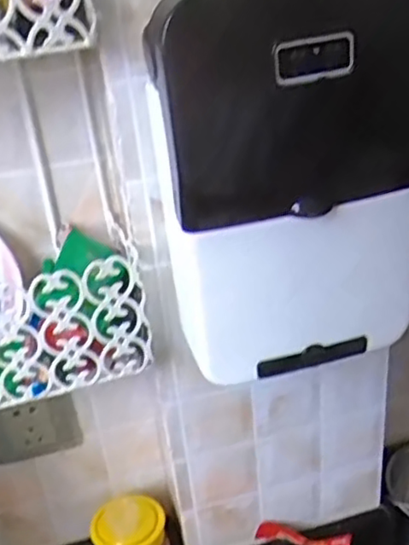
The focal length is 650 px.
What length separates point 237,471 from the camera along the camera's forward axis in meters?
0.692

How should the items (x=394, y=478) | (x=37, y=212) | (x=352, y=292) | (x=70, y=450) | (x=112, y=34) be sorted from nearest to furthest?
(x=112, y=34), (x=352, y=292), (x=37, y=212), (x=70, y=450), (x=394, y=478)

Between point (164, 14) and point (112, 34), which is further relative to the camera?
point (112, 34)

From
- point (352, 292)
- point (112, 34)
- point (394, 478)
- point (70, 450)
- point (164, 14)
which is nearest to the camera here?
point (164, 14)

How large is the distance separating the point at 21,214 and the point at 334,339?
11.68 inches

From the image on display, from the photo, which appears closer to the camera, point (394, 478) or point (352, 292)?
point (352, 292)

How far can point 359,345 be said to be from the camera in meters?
0.555

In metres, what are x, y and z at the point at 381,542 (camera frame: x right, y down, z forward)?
(0.222, 0.339, 0.787)

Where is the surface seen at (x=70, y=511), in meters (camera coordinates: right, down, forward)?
(-0.158, 0.281, 0.744)

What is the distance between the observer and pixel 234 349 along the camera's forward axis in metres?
0.528

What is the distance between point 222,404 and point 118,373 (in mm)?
131

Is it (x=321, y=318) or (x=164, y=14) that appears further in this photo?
(x=321, y=318)

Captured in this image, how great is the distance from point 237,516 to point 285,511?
65 millimetres

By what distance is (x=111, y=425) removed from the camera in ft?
2.358

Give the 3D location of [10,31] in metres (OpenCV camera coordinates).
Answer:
(-0.124, -0.154, 0.433)

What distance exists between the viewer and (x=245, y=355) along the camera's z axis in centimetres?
53.2

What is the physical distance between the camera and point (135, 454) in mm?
742

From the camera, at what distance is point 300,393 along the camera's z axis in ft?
2.162

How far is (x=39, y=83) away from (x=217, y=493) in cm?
44.7

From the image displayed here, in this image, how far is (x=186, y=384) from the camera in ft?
2.015

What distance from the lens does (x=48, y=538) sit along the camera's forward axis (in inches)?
29.51

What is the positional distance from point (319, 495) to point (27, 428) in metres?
0.347

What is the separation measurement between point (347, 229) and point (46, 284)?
0.234 m
